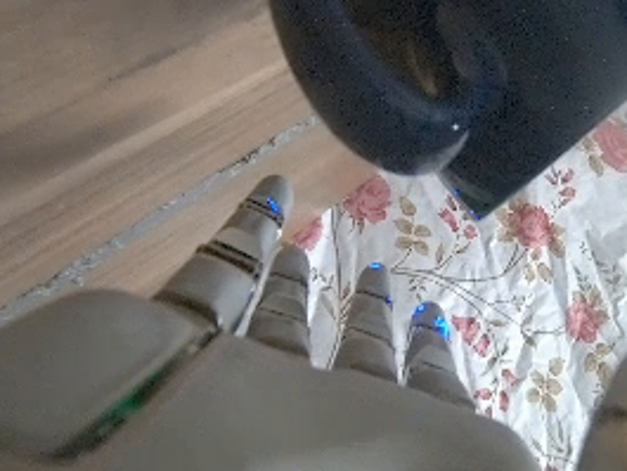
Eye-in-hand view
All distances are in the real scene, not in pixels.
(1) Now find how far pixel <469, 294> is from pixel <171, 268>.
Solution: about 0.342 m
(2) Now find how far pixel <618, 230> is from pixel <472, 353>.
Solution: about 0.265 m
(3) Now find how far pixel <543, 240> is from pixel <554, 263>.
Solution: about 0.032 m
